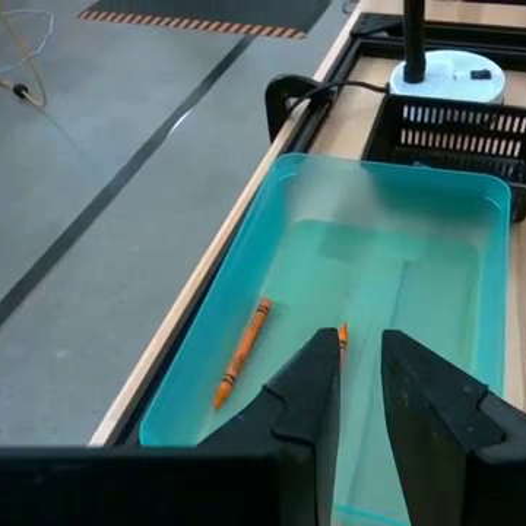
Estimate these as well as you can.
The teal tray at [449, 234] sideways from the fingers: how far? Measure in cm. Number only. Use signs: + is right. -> 10.0
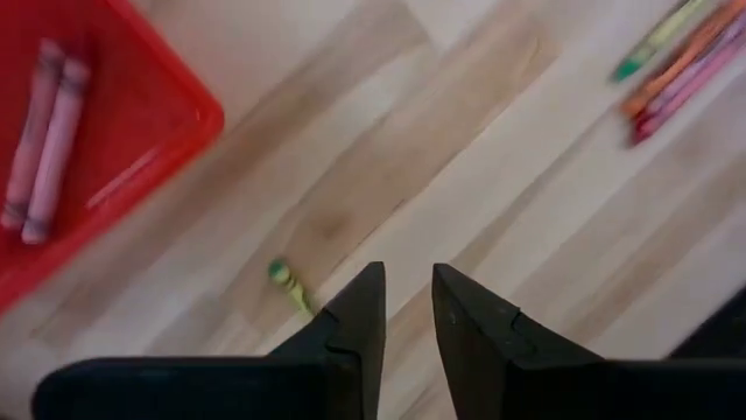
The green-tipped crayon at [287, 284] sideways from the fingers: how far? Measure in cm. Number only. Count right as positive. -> -5.7
